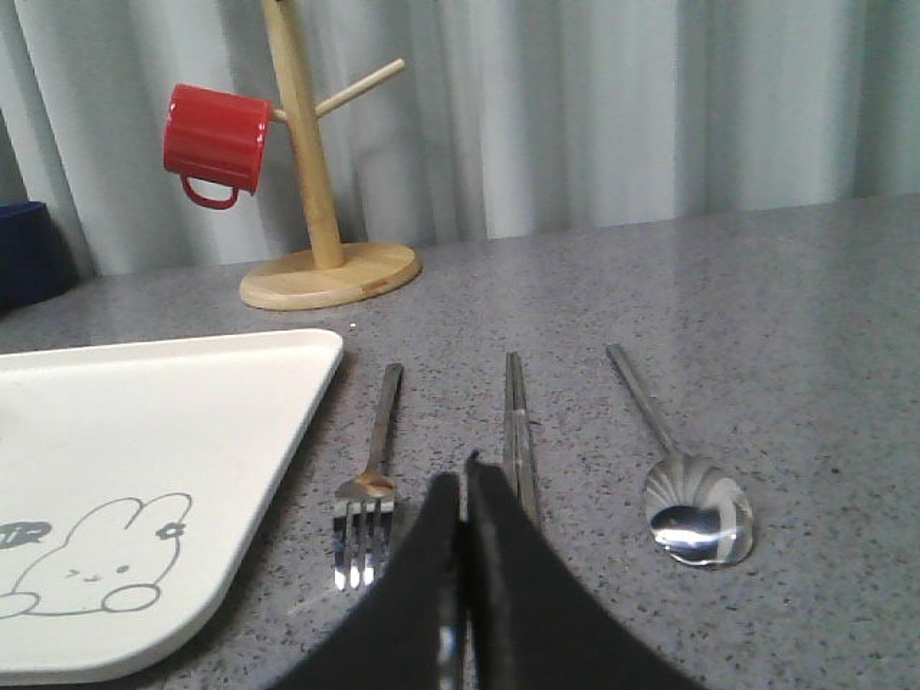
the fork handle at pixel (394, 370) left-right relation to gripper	left
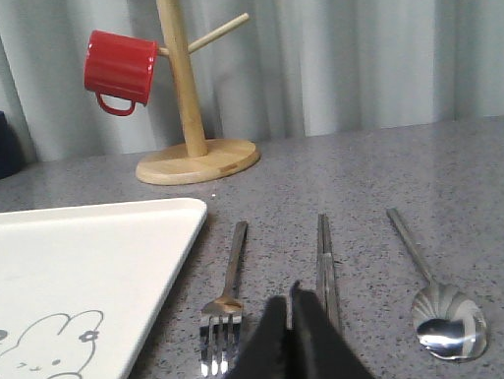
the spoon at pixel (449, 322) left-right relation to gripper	right
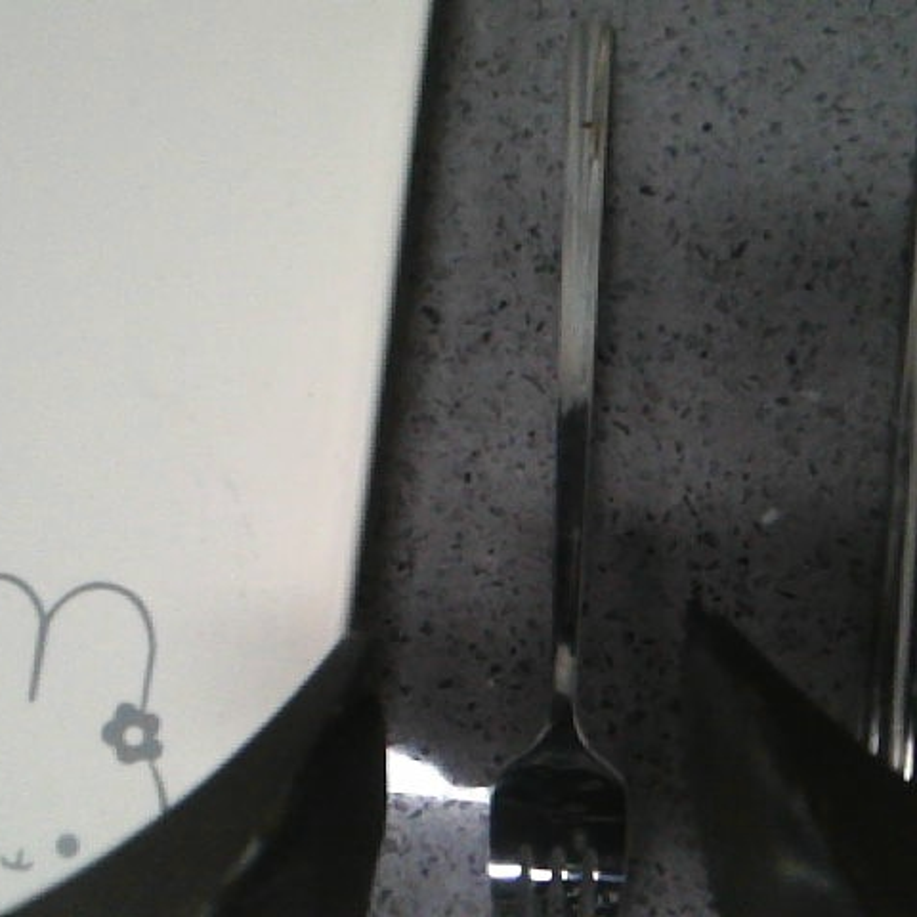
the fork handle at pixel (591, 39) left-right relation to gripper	right
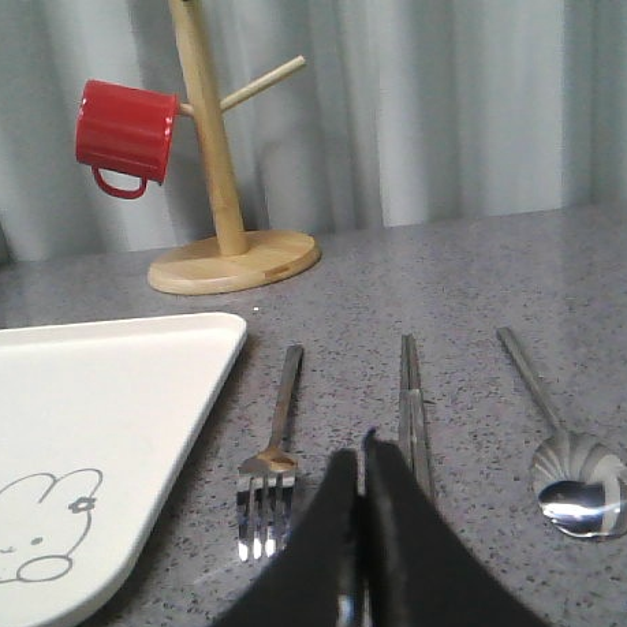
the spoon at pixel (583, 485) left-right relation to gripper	right
